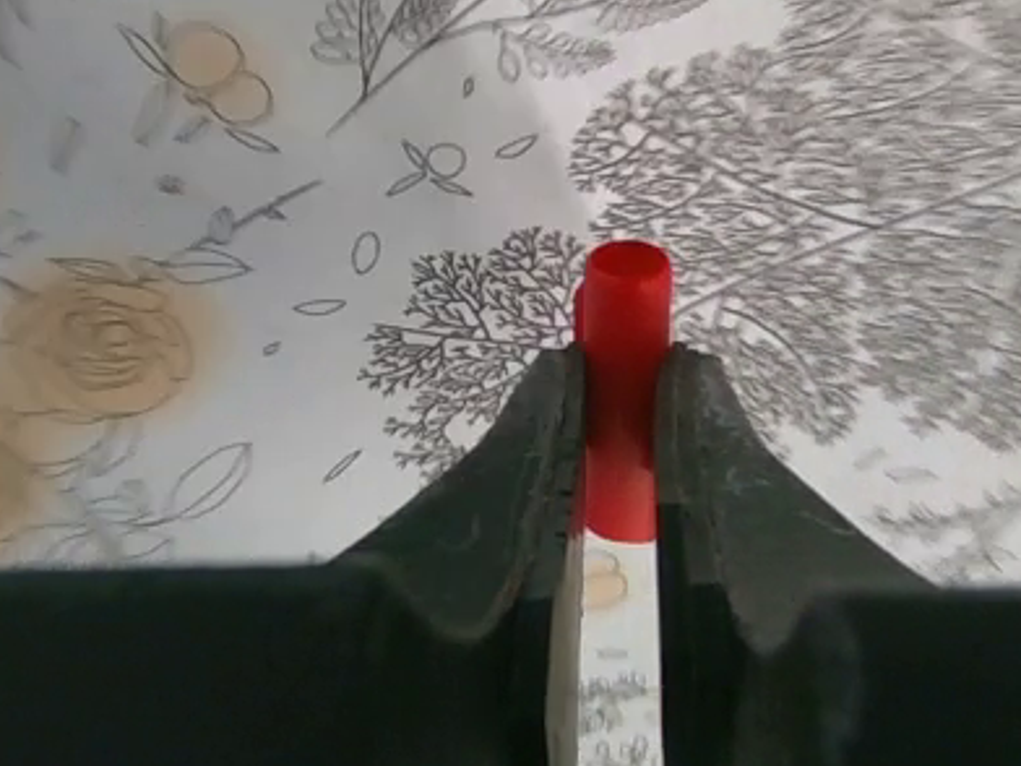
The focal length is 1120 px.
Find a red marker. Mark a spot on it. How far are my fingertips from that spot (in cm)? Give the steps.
Where the fingertips would meet: pixel (637, 380), depth ~ 14.9 cm
Red marker: pixel (621, 306), depth ~ 13.5 cm
Ahead = object depth - fingertip depth = 13.5 - 14.9 = -1.4 cm
Right of the fingertips ~ -0.2 cm
Down from the fingertips ~ -1.1 cm
Total distance = sqrt(ahead**2 + right**2 + down**2) = sqrt((-1.4)**2 + (-0.2)**2 + (-1.1)**2) = 1.8 cm
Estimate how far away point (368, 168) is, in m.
0.17
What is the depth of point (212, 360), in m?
0.18
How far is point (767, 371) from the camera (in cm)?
19.6
